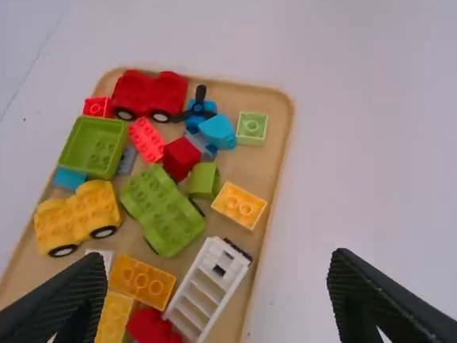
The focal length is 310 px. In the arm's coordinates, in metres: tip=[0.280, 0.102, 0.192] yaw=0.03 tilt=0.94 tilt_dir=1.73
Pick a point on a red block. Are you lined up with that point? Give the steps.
Red block: at (182, 155)
Spot straight below the gripper: (258, 300)
Error right in the image ≈ -0.072 m
Error up in the image ≈ 0.144 m
Image right, in the arm's axes = (cos(yaw), sin(yaw)) = (cos(0.03), sin(0.03)) = (1.000, 0.030)
Image up, in the arm's axes = (-sin(yaw), cos(yaw)) = (-0.030, 1.000)
Move = error right × image right + error up × image up = -0.072 × (1.000, 0.030) + 0.144 × (-0.030, 1.000) = (-0.076, 0.142) m
Goal = tip + move = (0.280, 0.102) + (-0.076, 0.142) = (0.204, 0.244) m
Length of the move = √((-0.076)² + 0.142²) = 0.161 m
Lined up (within 0.02 m)? 0.161 ≥ 0.02, so no
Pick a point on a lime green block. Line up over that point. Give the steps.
Lime green block: at (252, 123)
Spot straight below the gripper: (258, 300)
Error right in the image ≈ 0.006 m
Error up in the image ≈ 0.181 m
Image right, in the arm's axes = (cos(yaw), sin(yaw)) = (cos(0.03), sin(0.03)) = (1.000, 0.030)
Image up, in the arm's axes = (-sin(yaw), cos(yaw)) = (-0.030, 1.000)
Move = error right × image right + error up × image up = 0.006 × (1.000, 0.030) + 0.181 × (-0.030, 1.000) = (0.001, 0.181) m
Goal = tip + move = (0.280, 0.102) + (0.001, 0.181) = (0.281, 0.283) m
Length of the move = √(0.001² + 0.181²) = 0.181 m
Lined up to begin with (within 0.02 m)? 0.181 ≥ 0.02, so no
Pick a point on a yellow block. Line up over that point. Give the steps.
Yellow block: at (233, 202)
Spot straight below the gripper: (258, 300)
Error right in the image ≈ -0.017 m
Error up in the image ≈ 0.090 m
Image right, in the arm's axes = (cos(yaw), sin(yaw)) = (cos(0.03), sin(0.03)) = (1.000, 0.030)
Image up, in the arm's axes = (-sin(yaw), cos(yaw)) = (-0.030, 1.000)
Move = error right × image right + error up × image up = -0.017 × (1.000, 0.030) + 0.090 × (-0.030, 1.000) = (-0.020, 0.089) m
Goal = tip + move = (0.280, 0.102) + (-0.020, 0.089) = (0.260, 0.191) m
Length of the move = √((-0.020)² + 0.089²) = 0.091 m
Lined up to begin with (within 0.02 m)? 0.091 ≥ 0.02, so no
